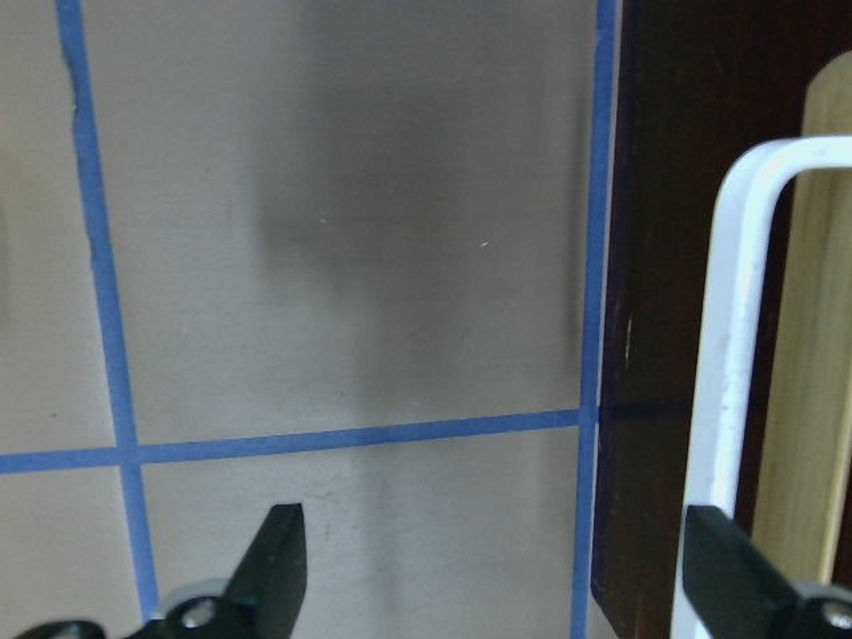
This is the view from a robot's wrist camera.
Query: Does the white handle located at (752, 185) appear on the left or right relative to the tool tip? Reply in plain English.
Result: Measured against the claw, the white handle located at (752, 185) lies right.
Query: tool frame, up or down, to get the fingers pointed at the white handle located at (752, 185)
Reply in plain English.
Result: For pointing at the white handle located at (752, 185), the required vertical shift in the tool frame is up.
